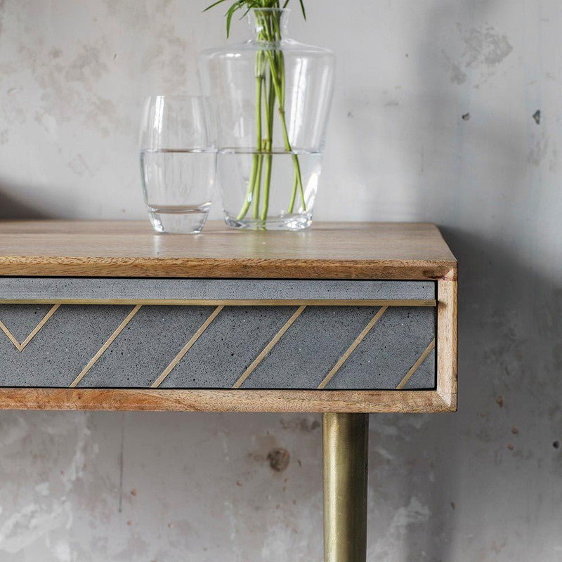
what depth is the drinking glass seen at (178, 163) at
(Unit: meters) 0.991 m
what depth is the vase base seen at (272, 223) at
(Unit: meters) 1.050 m
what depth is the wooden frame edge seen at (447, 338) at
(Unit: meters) 0.866 m
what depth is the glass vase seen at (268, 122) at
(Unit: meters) 1.033 m
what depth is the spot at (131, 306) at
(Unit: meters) 0.881 m
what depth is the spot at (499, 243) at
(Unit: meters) 1.170 m
